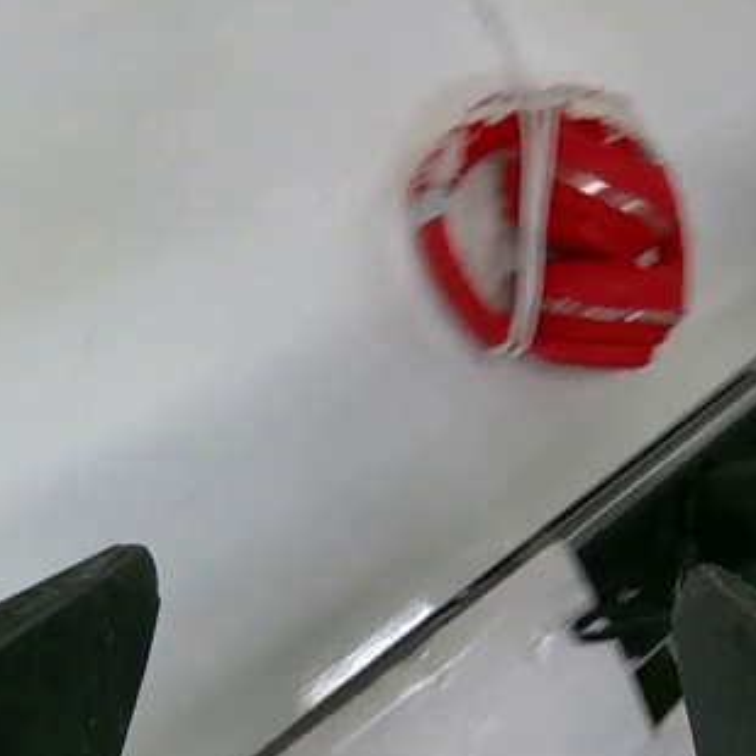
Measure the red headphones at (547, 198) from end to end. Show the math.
Actual span ≈ 12.1 cm
Edge pixels: (547, 103), (547, 362)
Apparent span = 362 - 103 = 259 px
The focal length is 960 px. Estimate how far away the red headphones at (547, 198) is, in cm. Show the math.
Depth = focal length × actual span / apparent span = 960 × 12.1 / 259 = 44.8 cm
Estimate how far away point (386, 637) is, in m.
0.46
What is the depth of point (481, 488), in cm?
48.7
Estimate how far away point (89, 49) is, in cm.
39.9
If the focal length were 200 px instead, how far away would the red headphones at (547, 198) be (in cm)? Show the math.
Depth = focal length × actual span / apparent span = 200 × 12.1 / 259 = 9.3 cm
